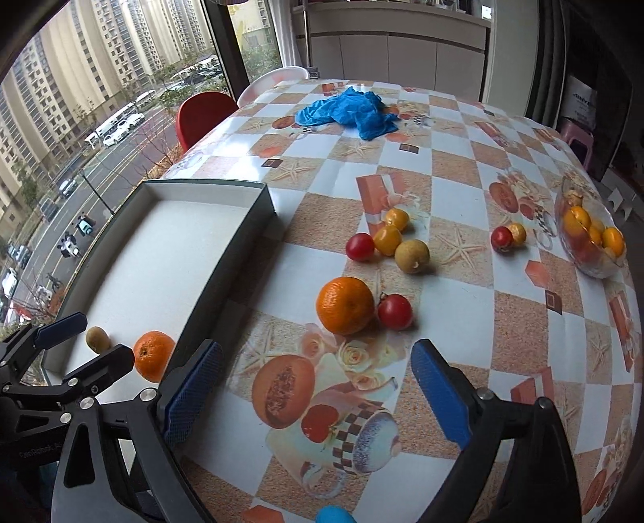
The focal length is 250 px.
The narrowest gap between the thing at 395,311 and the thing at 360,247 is 3.8 centimeters.
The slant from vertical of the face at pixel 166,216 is 89 degrees.
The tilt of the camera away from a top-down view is 34 degrees.
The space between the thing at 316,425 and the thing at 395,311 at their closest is 6.3 centimeters.
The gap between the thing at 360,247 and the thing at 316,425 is 10.7 centimeters.
